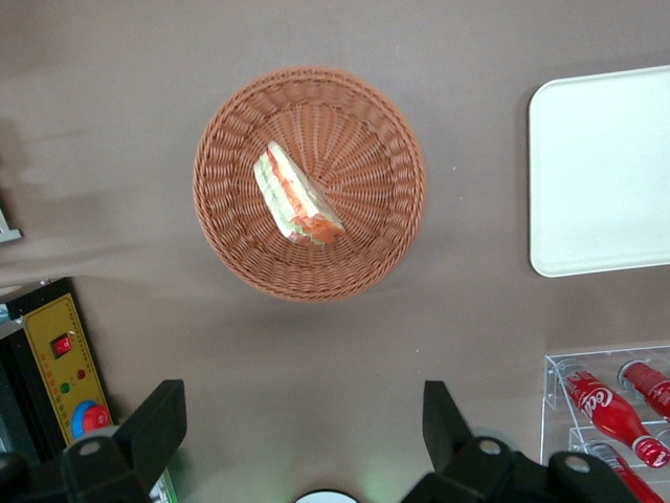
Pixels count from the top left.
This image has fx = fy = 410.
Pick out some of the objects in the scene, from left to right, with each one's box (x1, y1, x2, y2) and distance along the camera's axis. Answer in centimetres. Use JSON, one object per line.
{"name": "black and yellow machine", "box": [0, 278, 113, 465], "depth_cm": 53.4}
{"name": "brown wicker basket", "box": [194, 67, 426, 302], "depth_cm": 53.8}
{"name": "wrapped sandwich", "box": [254, 141, 344, 246], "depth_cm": 44.8}
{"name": "white tray", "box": [530, 66, 670, 277], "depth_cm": 54.2}
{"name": "clear plastic container", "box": [540, 346, 670, 501], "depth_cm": 64.9}
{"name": "red soda bottle", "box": [558, 359, 670, 468], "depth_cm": 51.5}
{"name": "red soda bottle", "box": [619, 360, 670, 420], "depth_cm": 56.0}

